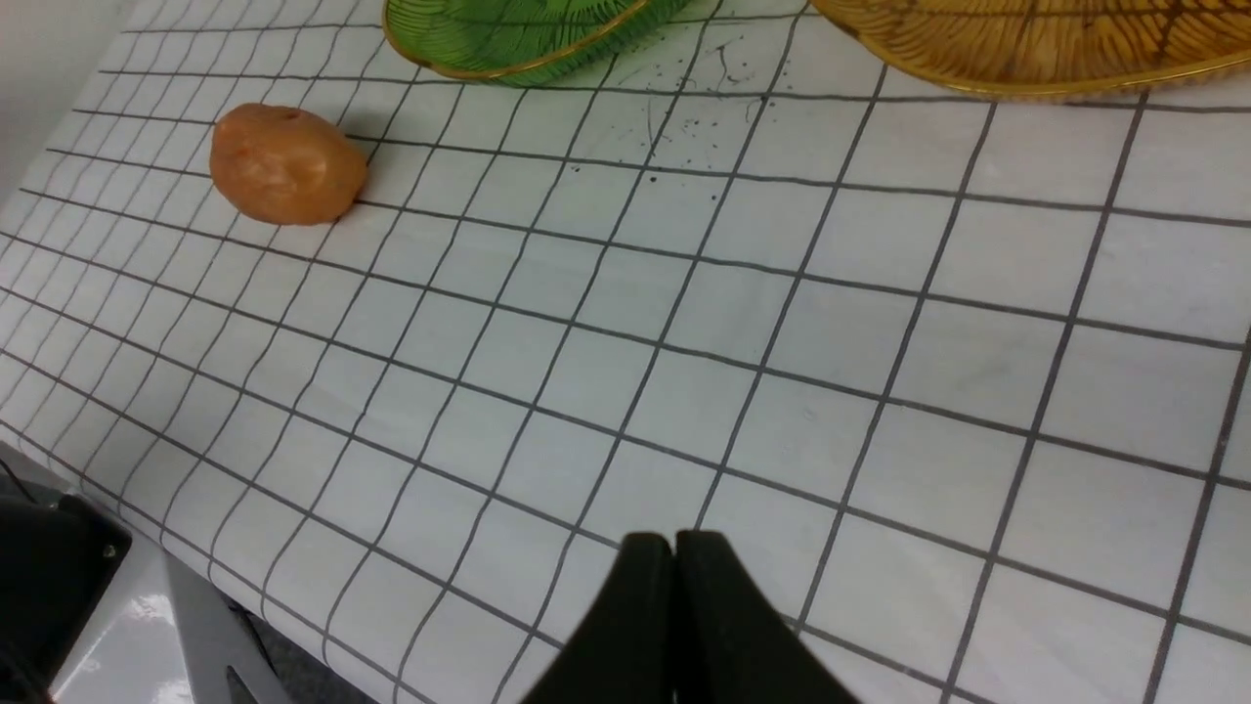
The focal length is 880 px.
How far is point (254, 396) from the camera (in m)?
0.472
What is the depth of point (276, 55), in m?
0.614
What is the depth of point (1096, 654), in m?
0.244
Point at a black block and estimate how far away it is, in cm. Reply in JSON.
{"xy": [50, 576], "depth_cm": 43.7}
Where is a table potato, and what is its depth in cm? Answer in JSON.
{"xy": [284, 164], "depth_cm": 45.7}
